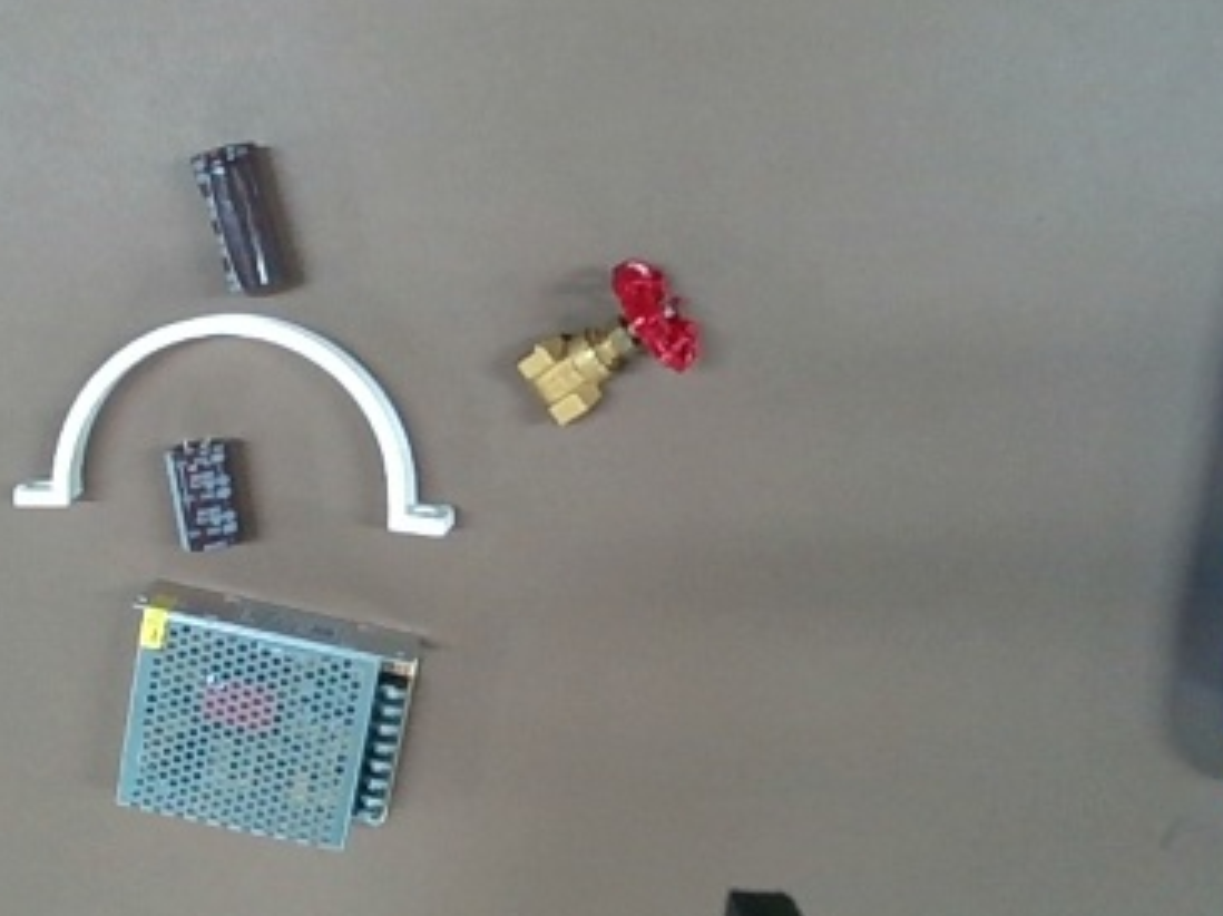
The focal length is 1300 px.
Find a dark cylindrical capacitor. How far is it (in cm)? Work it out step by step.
Pixel: (242, 218)
Endpoints: (224, 145), (260, 291)
Size in the image = √((260 − 224)² + (291 − 145)²) = 150 px
Real size ≈ 6.3 cm
Distance = focal length × real size ÷ size in the image = 1300 × 6.3 ÷ 150 = 54.6 cm
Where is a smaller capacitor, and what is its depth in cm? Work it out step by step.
Pixel: (205, 486)
Endpoints: (196, 439), (212, 551)
Size in the image = √((212 − 196)² + (551 − 439)²) = 113 px
Real size ≈ 5.1 cm
Distance = focal length × real size ÷ size in the image = 1300 × 5.1 ÷ 113 = 58.7 cm
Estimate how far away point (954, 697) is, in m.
0.601
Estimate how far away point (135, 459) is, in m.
0.605
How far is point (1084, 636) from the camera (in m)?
0.590
